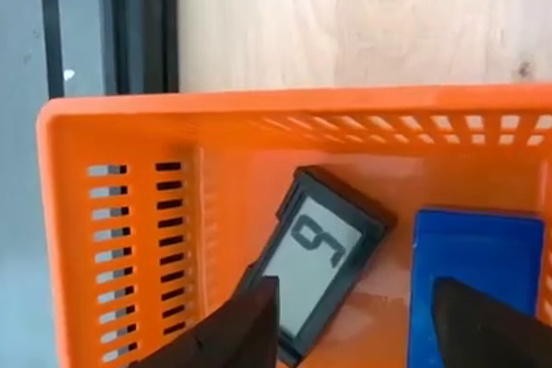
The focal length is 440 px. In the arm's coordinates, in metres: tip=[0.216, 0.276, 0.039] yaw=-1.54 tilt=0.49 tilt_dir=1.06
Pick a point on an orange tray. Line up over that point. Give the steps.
Orange tray: pixel (166, 166)
Going straight down, the gripper lands at: (397, 258)
Error right in the image: about -0.080 m
Error up in the image: about 0.030 m
Image right, in the arm's axes = (cos(yaw), sin(yaw)) = (cos(-1.54), sin(-1.54)) = (0.031, -1.000)
Image up, in the arm's axes = (-sin(yaw), cos(yaw)) = (1.000, 0.031)
Move = error right * image right + error up * image up = -0.080 * (0.031, -1.000) + 0.030 * (1.000, 0.031) = (0.028, 0.081) m
Goal = tip + move = (0.216, 0.276) + (0.028, 0.081) = (0.244, 0.357) m
Distance to move = sqrt(0.028^2 + 0.081^2) = 0.086 m
Lined up before the move (within 0.02 m)? 0.086 >= 0.02, so no
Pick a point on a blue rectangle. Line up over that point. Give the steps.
Blue rectangle: pixel (476, 248)
Going straight down, the gripper lands at: (397, 258)
Error right in the image: about 0.026 m
Error up in the image: about 0.007 m
Image right, in the arm's axes = (cos(yaw), sin(yaw)) = (cos(-1.54), sin(-1.54)) = (0.031, -1.000)
Image up, in the arm's axes = (-sin(yaw), cos(yaw)) = (1.000, 0.031)
Move = error right * image right + error up * image up = 0.026 * (0.031, -1.000) + 0.007 * (1.000, 0.031) = (0.008, -0.026) m
Goal = tip + move = (0.216, 0.276) + (0.008, -0.026) = (0.224, 0.250) m
Distance to move = sqrt(0.008^2 + (-0.026)^2) = 0.027 m
Lined up before the move (within 0.02 m)? 0.027 >= 0.02, so no
